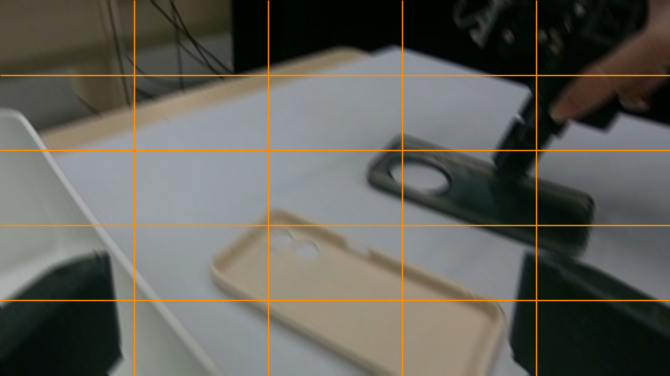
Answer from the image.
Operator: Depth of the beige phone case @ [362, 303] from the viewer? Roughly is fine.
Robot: ~26 cm
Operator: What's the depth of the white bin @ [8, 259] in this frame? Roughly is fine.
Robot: ~28 cm
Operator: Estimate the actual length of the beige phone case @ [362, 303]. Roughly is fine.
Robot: ~17 cm
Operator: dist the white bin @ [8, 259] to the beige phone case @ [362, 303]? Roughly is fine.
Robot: ~23 cm
